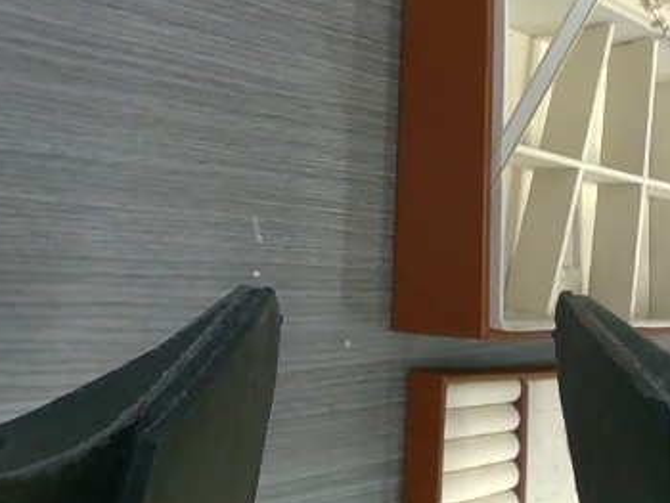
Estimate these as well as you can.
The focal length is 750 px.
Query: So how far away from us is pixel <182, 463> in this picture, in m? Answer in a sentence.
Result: The distance from the camera to pixel <182, 463> is 0.092 m.
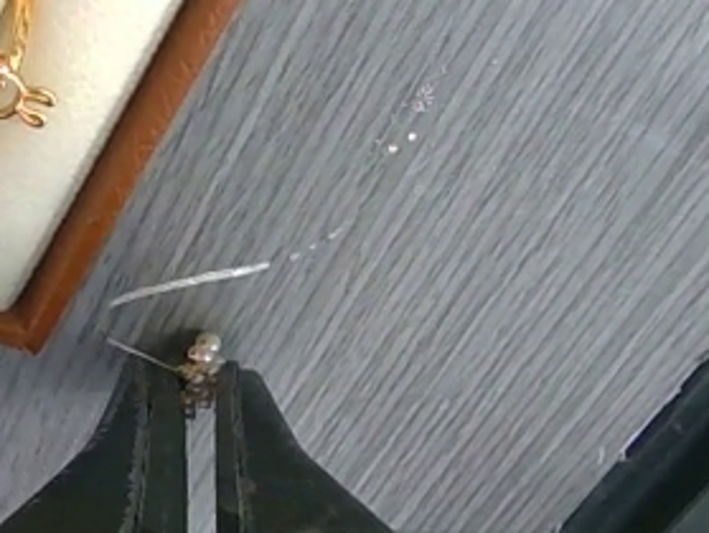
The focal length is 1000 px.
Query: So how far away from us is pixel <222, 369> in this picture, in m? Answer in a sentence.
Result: The distance from the camera to pixel <222, 369> is 0.138 m.
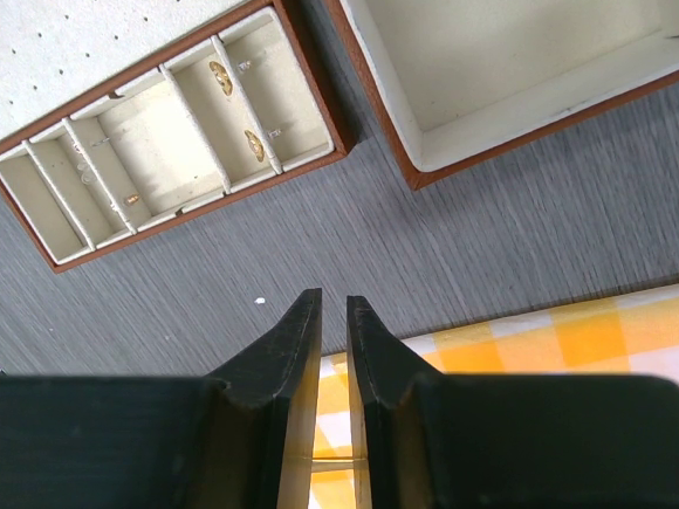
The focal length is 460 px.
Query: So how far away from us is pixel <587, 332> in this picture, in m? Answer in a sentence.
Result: The distance from the camera to pixel <587, 332> is 0.200 m.
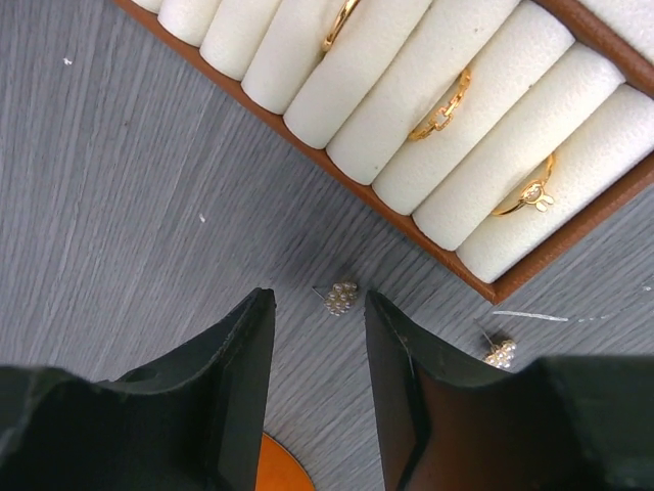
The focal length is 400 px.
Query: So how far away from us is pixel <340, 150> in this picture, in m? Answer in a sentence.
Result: The distance from the camera to pixel <340, 150> is 0.108 m.
